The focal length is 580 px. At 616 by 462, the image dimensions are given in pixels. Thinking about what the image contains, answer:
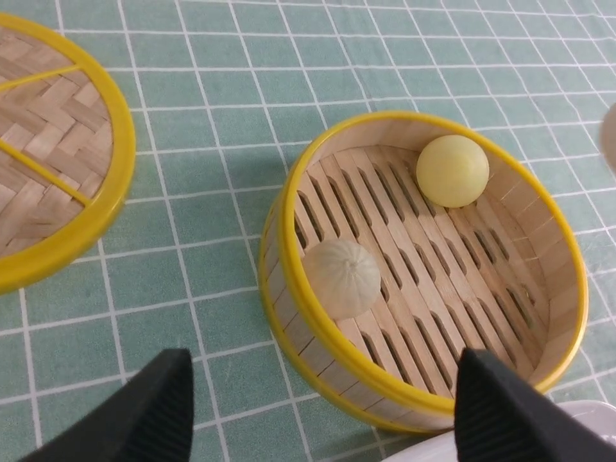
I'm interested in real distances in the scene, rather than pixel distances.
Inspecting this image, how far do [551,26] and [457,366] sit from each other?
0.49m

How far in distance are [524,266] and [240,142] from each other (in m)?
0.23

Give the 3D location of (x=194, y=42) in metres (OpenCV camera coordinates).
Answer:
(-0.094, -0.157, 0.484)

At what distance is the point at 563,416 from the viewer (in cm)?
8.9

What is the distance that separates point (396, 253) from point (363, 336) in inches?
2.72

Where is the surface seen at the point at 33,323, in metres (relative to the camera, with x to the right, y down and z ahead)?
(-0.157, 0.053, 0.330)

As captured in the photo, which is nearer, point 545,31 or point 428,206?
point 428,206

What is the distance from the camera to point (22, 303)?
33.4 cm

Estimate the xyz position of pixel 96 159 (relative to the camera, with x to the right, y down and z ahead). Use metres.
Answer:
(-0.135, -0.046, 0.371)

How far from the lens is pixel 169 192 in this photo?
40.3 cm

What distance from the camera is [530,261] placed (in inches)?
17.29

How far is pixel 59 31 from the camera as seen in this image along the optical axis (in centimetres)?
44.1

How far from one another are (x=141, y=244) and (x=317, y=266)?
11.8 cm

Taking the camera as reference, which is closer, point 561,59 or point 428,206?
point 428,206

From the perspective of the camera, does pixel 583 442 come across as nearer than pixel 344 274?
Yes

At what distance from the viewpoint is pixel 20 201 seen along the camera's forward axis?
0.34m

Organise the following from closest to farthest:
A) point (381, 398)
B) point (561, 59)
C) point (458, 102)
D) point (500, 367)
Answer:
point (500, 367) → point (381, 398) → point (458, 102) → point (561, 59)

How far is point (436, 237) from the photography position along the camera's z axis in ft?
1.40

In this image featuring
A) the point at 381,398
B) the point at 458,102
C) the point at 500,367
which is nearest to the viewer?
the point at 500,367

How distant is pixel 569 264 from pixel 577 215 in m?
0.14

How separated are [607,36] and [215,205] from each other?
578mm

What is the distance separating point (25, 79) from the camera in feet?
1.23

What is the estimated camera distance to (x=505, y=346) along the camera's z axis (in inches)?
15.51
